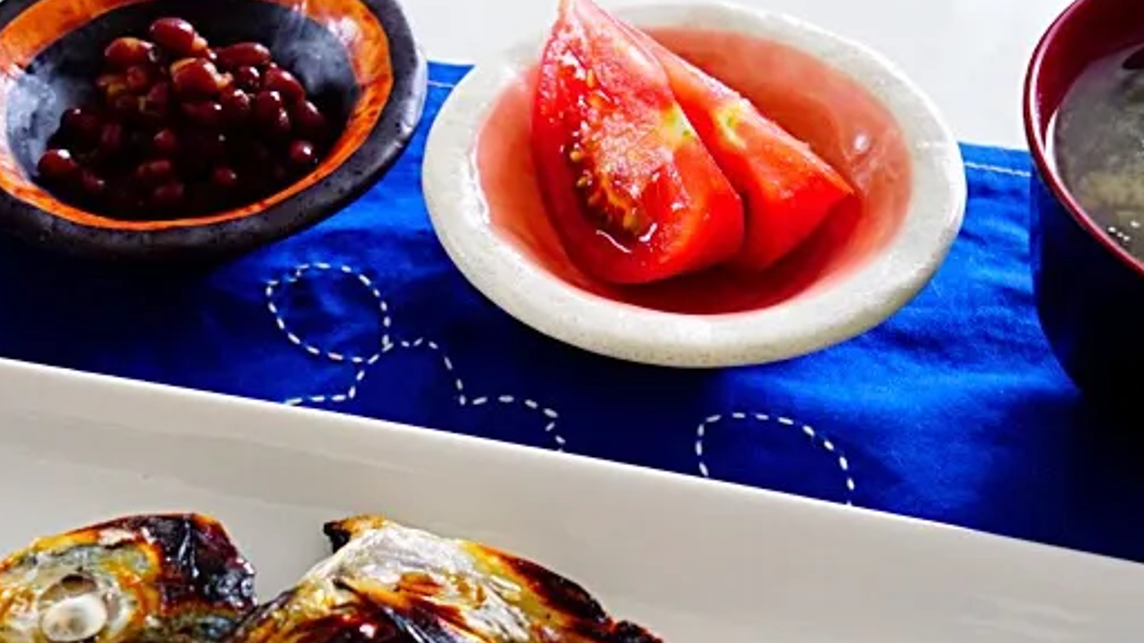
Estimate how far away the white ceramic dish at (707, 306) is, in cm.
39.9
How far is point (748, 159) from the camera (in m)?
0.42
